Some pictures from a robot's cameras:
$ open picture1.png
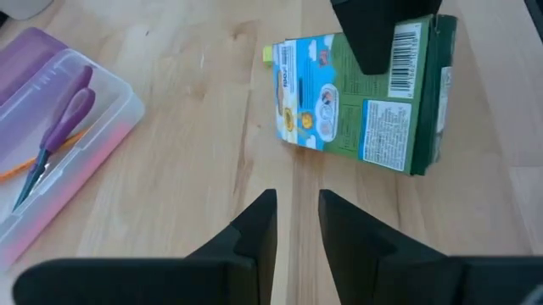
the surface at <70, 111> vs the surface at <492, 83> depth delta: 0.073 meters
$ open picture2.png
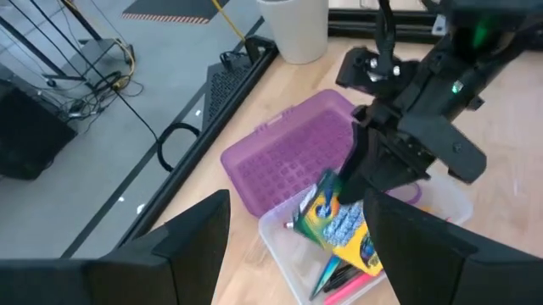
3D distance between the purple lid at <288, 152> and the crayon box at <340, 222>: 0.171 meters
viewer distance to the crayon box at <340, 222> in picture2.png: 0.265 meters
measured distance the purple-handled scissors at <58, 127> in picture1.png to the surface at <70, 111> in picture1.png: 0.019 meters
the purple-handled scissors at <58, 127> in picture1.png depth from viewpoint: 0.275 meters
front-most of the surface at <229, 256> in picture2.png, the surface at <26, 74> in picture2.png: the surface at <229, 256> in picture2.png
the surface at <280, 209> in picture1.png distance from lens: 0.205 meters
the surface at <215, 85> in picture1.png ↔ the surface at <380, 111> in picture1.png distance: 0.186 meters
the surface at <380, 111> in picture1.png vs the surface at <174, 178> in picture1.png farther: the surface at <174, 178> in picture1.png
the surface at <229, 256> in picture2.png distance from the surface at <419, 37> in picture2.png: 0.490 meters
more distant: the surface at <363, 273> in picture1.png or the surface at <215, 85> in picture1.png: the surface at <215, 85> in picture1.png
